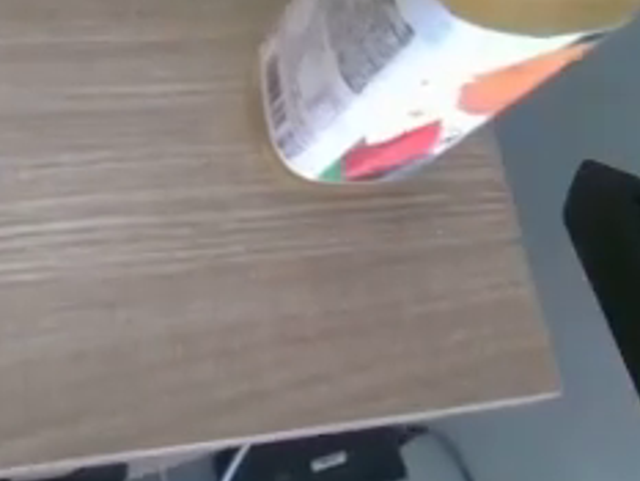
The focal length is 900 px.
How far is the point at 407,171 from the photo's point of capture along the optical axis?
0.34 metres

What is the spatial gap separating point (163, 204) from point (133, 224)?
0.53 inches

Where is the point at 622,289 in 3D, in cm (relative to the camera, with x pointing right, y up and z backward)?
(3.5, -0.6, -11.4)

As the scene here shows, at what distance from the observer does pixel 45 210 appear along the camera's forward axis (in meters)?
0.30

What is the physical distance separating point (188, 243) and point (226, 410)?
0.196 ft

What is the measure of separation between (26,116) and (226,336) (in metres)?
0.10

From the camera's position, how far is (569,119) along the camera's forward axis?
137.9 centimetres

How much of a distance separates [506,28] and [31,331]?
0.555 ft

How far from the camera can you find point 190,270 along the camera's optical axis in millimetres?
312

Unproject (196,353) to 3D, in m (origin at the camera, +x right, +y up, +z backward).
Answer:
(-0.042, -0.038, -0.305)

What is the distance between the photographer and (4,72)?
307 mm

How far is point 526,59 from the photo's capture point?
24.8cm

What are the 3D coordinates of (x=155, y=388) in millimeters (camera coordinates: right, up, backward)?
(-55, -50, -296)

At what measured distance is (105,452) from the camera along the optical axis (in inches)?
11.24

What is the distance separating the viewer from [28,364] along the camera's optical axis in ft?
0.92

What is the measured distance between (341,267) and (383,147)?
0.06 m

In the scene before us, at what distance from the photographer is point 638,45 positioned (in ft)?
4.76

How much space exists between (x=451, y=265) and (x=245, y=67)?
10.8 cm
